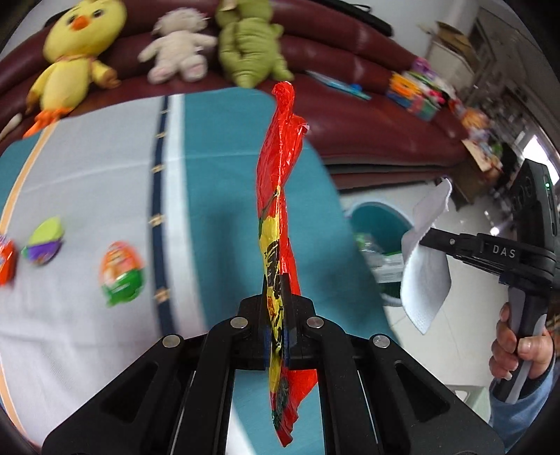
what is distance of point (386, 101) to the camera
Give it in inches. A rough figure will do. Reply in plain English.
40 inches.
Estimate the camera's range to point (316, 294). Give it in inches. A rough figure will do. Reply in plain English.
Somewhere near 9 inches.
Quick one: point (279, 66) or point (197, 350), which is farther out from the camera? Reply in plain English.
Point (279, 66) lies farther out.
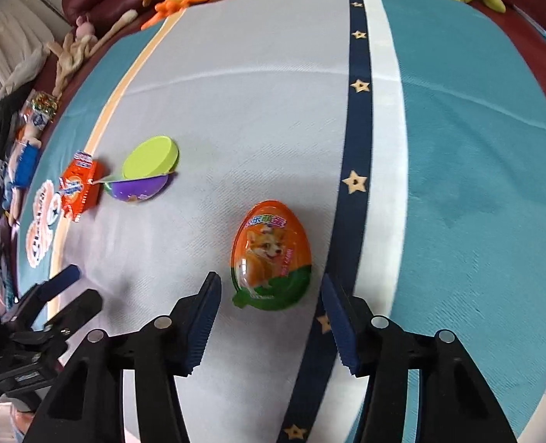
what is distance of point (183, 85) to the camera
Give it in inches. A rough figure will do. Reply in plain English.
9 inches.
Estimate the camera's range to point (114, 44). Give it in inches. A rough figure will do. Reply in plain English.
Somewhere near 16 inches.
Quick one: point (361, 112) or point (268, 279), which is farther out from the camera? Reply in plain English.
Point (361, 112) lies farther out.
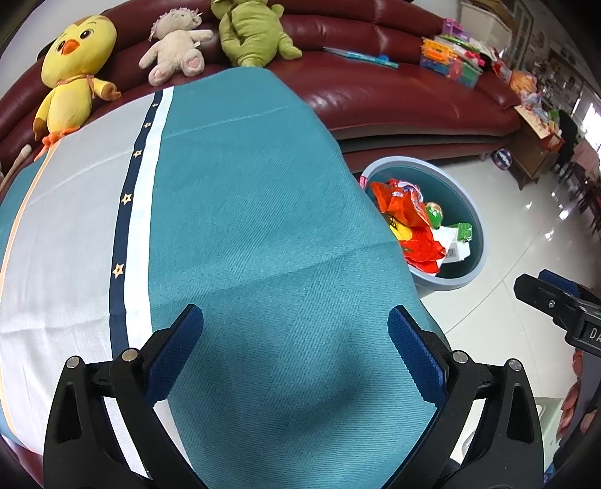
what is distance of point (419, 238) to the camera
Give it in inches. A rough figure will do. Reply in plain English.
11 inches.
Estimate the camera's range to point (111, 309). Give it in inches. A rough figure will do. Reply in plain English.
Somewhere near 6 inches.
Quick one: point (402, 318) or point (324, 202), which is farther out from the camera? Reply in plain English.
Point (324, 202) lies farther out.
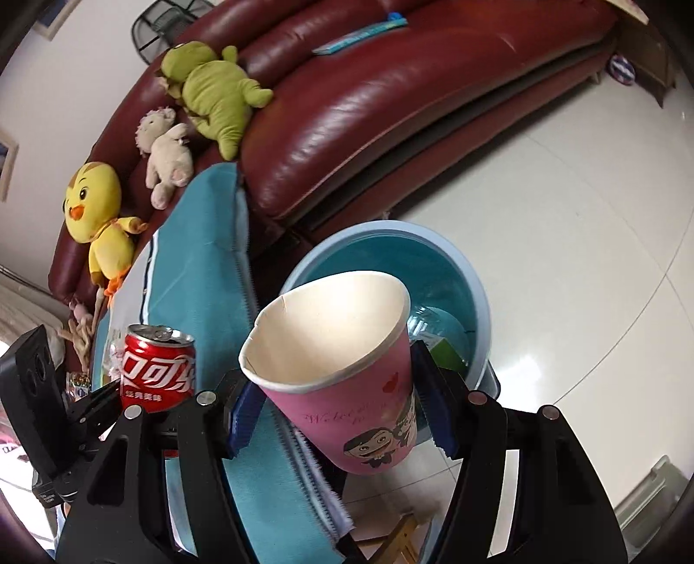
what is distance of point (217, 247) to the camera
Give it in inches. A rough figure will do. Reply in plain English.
13 inches.
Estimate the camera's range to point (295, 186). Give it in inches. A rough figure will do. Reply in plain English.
Somewhere near 19 inches.
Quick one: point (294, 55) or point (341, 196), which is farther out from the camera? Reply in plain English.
Point (294, 55) lies farther out.
